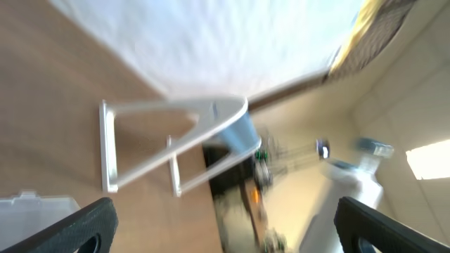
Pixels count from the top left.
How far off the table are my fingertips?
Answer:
about 265 millimeters
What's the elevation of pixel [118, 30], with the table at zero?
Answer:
about 47 millimeters
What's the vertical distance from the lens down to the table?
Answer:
about 290 millimeters
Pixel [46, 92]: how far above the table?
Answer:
about 0 millimeters
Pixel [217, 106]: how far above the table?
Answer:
about 232 millimeters
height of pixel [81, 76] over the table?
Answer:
about 0 millimeters
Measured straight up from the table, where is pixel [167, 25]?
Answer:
about 150 millimeters
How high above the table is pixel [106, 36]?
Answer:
about 16 millimeters
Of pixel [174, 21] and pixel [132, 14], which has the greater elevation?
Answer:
pixel [174, 21]
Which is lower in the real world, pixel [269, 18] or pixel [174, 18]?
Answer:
pixel [174, 18]
